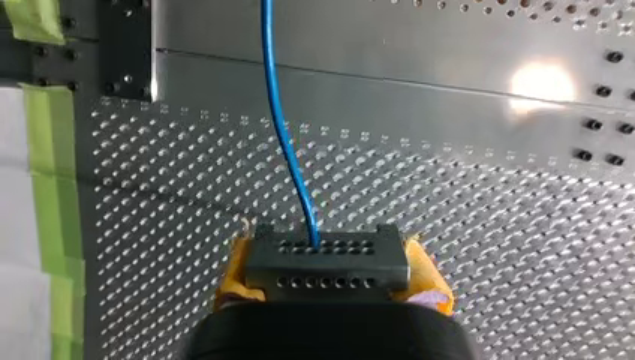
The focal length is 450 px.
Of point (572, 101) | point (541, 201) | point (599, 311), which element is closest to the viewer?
point (572, 101)

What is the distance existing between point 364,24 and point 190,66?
0.168 metres

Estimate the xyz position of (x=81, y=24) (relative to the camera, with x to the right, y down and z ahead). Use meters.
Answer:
(-0.225, -0.158, 0.428)

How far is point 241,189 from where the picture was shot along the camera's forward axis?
18.37 inches

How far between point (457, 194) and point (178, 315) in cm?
33.9

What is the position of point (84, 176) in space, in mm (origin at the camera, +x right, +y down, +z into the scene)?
(-247, -17, 476)

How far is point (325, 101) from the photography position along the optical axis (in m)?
0.432

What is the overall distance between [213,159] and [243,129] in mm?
45

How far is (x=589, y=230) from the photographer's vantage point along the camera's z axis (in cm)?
45.0

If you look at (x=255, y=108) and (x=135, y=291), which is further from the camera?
(x=135, y=291)

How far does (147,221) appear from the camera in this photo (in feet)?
1.601

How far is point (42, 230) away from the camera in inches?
19.72

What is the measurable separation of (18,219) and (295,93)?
34.0 cm

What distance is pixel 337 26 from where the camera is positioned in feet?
1.345

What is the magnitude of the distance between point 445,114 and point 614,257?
0.750 feet

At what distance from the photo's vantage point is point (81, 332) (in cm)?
54.1

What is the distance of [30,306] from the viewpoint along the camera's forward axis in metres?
0.537

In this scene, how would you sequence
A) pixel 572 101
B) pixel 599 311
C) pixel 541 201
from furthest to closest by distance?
pixel 599 311
pixel 541 201
pixel 572 101

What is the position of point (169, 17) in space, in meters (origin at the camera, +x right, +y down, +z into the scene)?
(-0.138, -0.162, 0.420)

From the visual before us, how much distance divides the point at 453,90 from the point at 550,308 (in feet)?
0.839

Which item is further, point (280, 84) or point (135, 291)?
point (135, 291)

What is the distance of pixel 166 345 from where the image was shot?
53.7 cm

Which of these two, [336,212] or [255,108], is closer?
[255,108]
